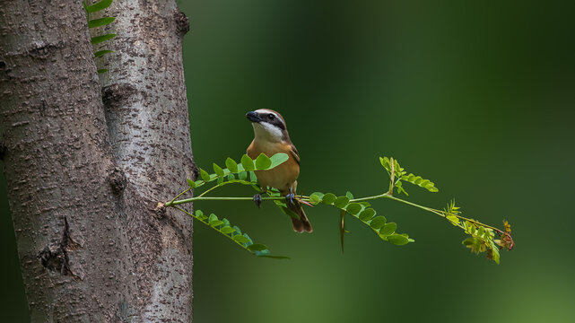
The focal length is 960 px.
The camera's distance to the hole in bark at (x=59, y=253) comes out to 0.98 m.
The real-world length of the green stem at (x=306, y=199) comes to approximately 0.44 m.
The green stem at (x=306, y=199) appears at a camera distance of 1.27 m.
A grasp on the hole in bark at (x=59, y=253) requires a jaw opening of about 0.05 m.
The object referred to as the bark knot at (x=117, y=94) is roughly 0.04 m long.
